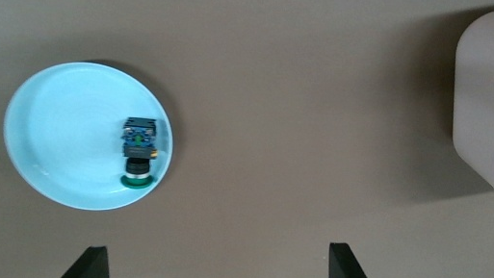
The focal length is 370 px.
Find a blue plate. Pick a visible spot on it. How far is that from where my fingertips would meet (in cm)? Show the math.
Where the fingertips would meet: pixel (221, 251), depth ≈ 16.4 cm
Blue plate: pixel (65, 117), depth ≈ 43.3 cm
Forward = object depth - fingertip depth = 43.3 - 16.4 = 26.9 cm
Right of the fingertips ≈ -19.9 cm
Down from the fingertips ≈ -5.3 cm
Distance = √(forward² + right² + down²) = √(26.9² + (-19.9)² + (-5.3)²) = 33.9 cm
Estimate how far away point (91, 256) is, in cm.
13.8
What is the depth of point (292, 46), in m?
0.428
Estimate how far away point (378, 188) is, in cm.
50.1
